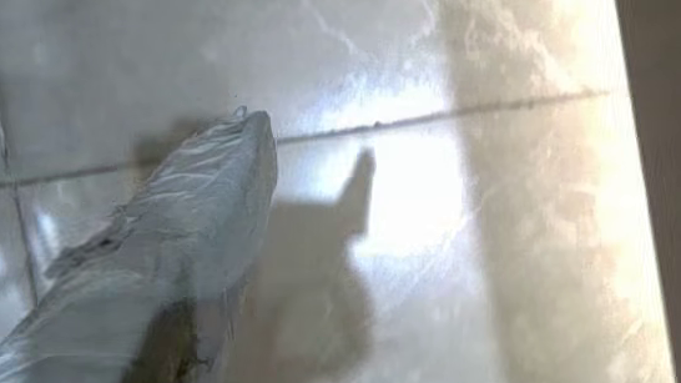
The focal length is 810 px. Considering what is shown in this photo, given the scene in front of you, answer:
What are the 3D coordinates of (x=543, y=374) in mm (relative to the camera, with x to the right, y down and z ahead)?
(174, 158, 677)

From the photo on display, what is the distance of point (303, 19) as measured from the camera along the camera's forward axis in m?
0.672

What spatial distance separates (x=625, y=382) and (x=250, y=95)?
40.1 centimetres

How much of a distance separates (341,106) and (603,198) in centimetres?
23.8

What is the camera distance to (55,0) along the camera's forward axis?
67.0 centimetres

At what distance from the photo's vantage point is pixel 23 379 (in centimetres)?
8.5

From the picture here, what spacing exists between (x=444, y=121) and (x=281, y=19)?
0.154 m

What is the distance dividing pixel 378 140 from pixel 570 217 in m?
0.177

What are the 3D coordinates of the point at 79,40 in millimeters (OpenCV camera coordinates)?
(-192, -115, 670)

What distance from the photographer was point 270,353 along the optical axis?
67.3cm

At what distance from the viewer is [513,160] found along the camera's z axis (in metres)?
0.676

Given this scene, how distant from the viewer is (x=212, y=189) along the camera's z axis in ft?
0.366

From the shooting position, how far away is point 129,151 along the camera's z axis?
671mm

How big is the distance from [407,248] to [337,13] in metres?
0.201

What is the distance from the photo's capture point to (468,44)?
67.5 cm

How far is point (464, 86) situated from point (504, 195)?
9.8 cm

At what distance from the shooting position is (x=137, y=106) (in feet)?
2.201

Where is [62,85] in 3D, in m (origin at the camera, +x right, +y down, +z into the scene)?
(-0.203, -0.080, 0.670)
